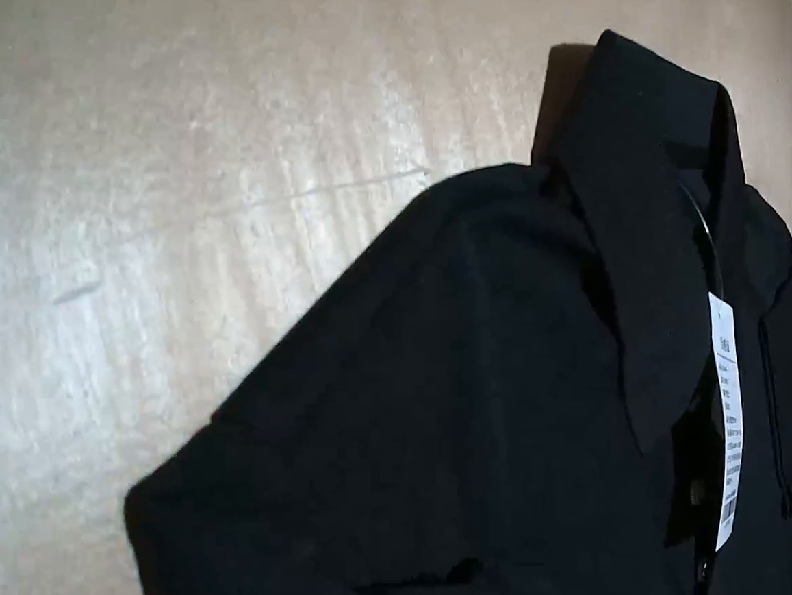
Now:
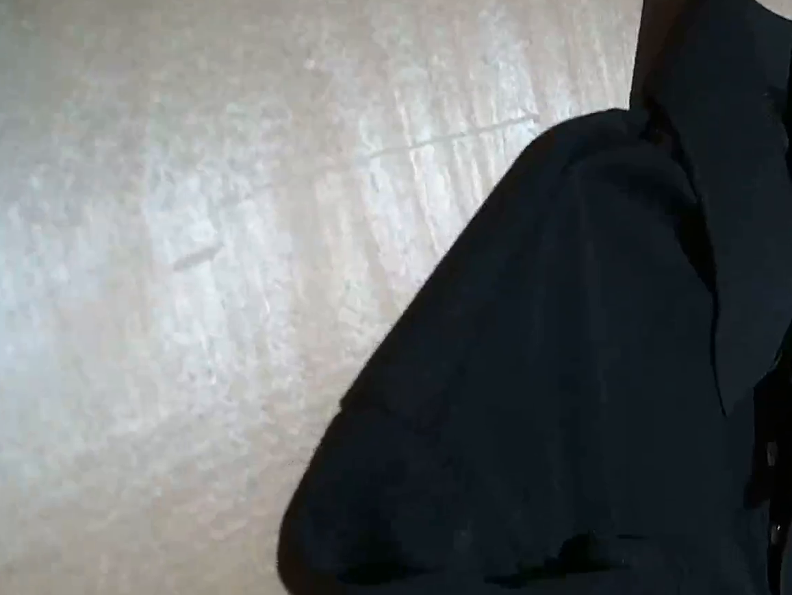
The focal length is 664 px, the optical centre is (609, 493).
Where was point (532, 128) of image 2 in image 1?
[422, 180]
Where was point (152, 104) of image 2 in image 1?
[47, 162]
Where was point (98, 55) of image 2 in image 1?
[2, 121]
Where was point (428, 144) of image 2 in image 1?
[311, 194]
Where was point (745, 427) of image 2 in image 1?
[663, 466]
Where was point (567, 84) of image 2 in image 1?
[461, 141]
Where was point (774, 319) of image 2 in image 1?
[687, 362]
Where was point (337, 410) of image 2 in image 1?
[198, 430]
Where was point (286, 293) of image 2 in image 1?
[162, 325]
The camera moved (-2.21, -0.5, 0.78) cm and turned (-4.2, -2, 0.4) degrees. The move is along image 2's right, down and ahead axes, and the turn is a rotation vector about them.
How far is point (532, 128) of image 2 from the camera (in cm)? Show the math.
Same point in image 1: (422, 180)
Lens distortion: too large to triangulate
Depth ≈ 13.6 cm
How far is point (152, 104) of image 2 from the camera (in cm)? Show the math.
Same point in image 1: (47, 162)
Lens distortion: too large to triangulate
Depth ≈ 7.1 cm
